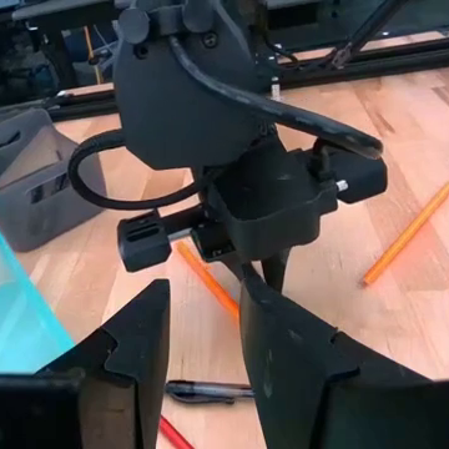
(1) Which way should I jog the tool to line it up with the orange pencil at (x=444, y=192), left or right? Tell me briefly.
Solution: Should be right.
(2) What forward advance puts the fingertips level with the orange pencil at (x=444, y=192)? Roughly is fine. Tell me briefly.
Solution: Something like 27 cm.
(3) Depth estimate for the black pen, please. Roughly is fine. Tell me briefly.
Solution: The camera is 27 cm from the black pen.
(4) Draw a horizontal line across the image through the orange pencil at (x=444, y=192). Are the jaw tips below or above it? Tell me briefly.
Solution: The jaw tips appear below the orange pencil at (x=444, y=192) in the image.
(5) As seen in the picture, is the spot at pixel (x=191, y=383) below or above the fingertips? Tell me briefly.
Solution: The spot at pixel (x=191, y=383) appears below the fingertips in the picture.
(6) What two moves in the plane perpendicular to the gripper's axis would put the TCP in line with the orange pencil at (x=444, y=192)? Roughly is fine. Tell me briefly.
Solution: Move 25 cm right and 4 cm down.
